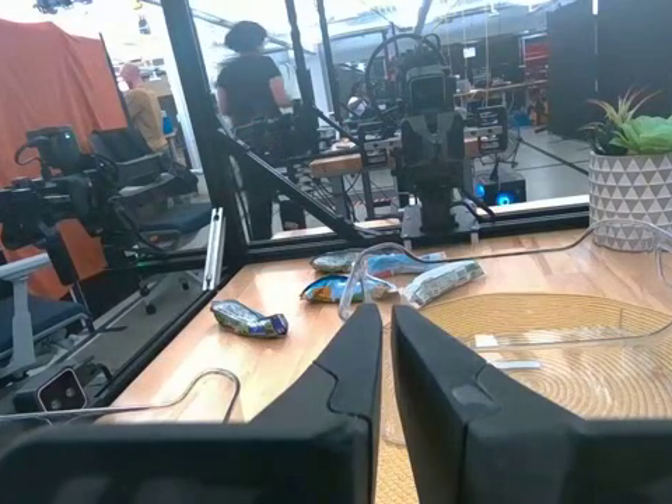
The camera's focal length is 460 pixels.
Seen from the camera, which is farther off, pixel 640,28 or pixel 485,230? Answer: pixel 640,28
Seen from the camera, which is farther off, pixel 7,345 or pixel 626,32? Answer: pixel 626,32
Seen from the camera, which is farther off, pixel 541,251 or pixel 388,431? Answer: pixel 541,251
